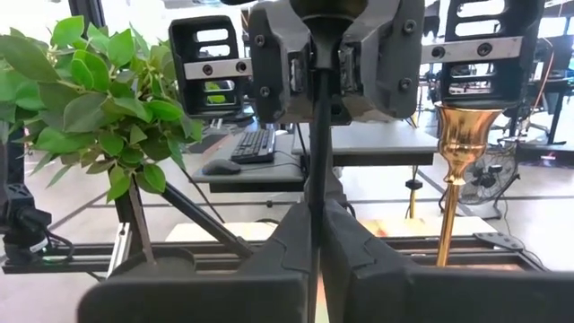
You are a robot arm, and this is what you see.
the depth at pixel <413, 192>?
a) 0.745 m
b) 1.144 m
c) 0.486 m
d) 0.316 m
b) 1.144 m
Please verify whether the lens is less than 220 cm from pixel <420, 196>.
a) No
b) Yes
a) No
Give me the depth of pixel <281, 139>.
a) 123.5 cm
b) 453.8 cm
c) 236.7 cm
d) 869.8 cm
a) 123.5 cm
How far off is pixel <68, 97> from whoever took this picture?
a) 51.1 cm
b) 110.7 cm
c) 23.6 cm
c) 23.6 cm
